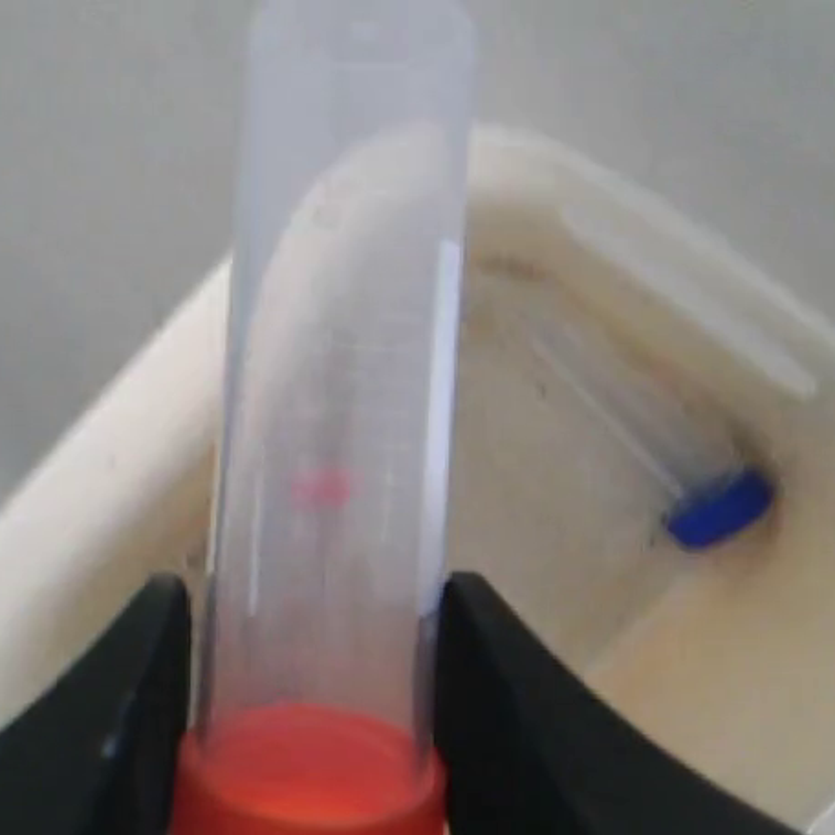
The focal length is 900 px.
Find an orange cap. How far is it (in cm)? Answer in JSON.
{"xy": [293, 791], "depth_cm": 8.7}
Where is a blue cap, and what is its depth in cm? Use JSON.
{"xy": [713, 513], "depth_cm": 30.9}
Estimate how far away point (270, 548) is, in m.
0.104
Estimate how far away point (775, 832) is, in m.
0.066
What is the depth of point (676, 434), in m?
0.326
